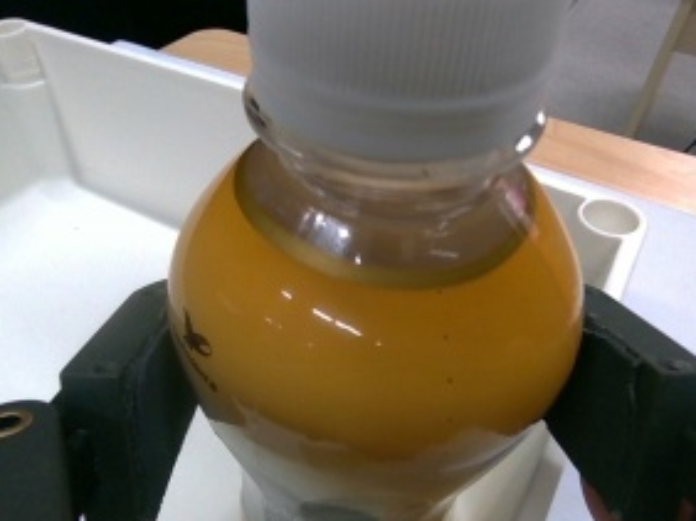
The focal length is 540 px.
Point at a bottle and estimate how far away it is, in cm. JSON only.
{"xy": [373, 277], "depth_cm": 6.2}
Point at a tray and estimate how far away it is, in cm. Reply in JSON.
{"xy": [18, 154], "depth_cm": 28.3}
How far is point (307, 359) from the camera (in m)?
0.062
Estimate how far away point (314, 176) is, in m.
0.062
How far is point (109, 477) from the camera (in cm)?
7.2
